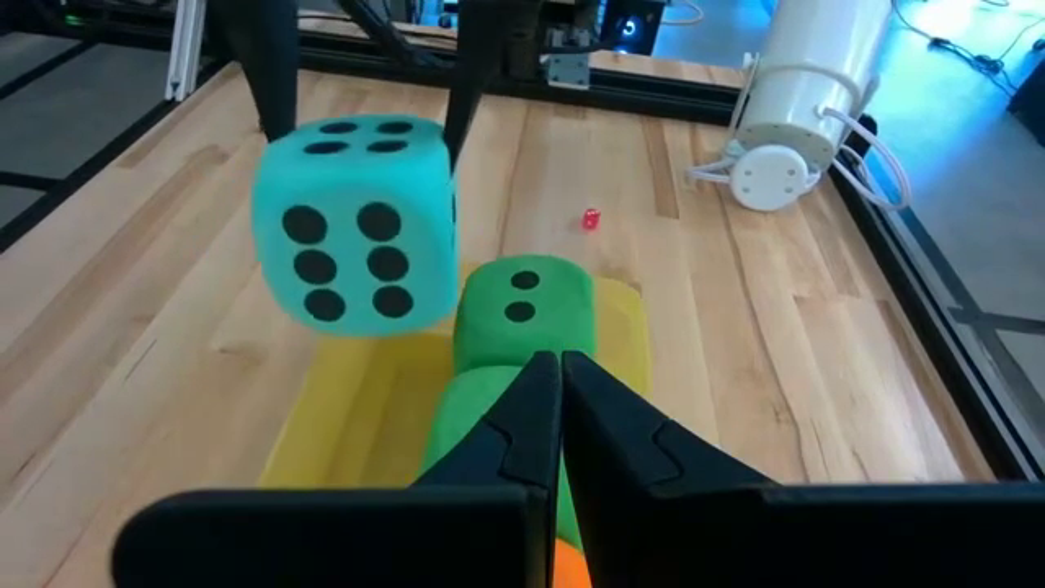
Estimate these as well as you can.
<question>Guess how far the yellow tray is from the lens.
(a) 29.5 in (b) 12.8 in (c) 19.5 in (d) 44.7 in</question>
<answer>(b)</answer>
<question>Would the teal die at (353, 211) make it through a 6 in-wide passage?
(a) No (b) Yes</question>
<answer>(b)</answer>
